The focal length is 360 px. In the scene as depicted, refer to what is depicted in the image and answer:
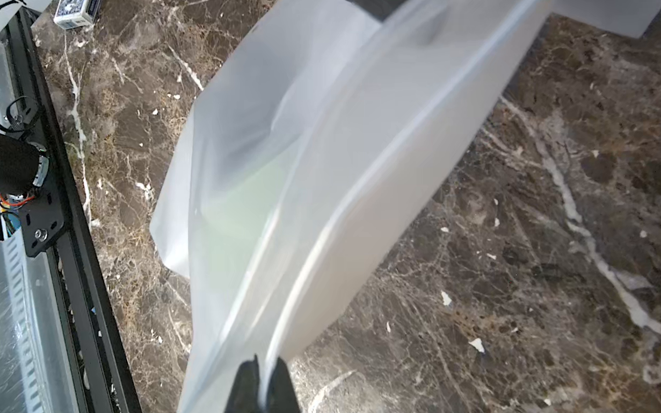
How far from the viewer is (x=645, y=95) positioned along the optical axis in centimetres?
24.6

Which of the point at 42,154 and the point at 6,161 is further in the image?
the point at 42,154

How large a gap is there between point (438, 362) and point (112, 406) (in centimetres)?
27.6

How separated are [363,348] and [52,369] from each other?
31.5 centimetres

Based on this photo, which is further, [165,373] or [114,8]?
[114,8]

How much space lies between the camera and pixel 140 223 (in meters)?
0.33

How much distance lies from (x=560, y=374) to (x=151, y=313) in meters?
0.29

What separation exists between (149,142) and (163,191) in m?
0.06

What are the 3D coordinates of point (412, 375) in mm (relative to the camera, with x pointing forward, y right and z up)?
(253, 47, -98)

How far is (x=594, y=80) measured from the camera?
0.25 m

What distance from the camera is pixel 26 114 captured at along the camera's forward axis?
1.310 ft

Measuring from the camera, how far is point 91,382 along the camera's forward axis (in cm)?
31.5

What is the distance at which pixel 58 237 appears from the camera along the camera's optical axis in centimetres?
35.8

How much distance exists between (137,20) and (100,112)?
114 millimetres

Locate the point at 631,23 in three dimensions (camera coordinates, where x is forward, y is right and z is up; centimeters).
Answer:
(22.4, 15.7, 9.3)

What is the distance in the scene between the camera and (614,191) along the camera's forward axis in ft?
0.80

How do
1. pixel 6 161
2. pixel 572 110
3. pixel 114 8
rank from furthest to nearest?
pixel 114 8, pixel 6 161, pixel 572 110

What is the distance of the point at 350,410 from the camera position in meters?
0.26

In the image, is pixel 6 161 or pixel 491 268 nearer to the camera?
pixel 491 268

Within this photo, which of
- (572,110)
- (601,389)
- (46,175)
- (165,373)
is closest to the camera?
(601,389)

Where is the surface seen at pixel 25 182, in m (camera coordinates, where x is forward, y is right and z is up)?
(0.357, -0.353, 0.024)

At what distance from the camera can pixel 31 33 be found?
0.45 m

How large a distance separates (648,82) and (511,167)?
8.2cm
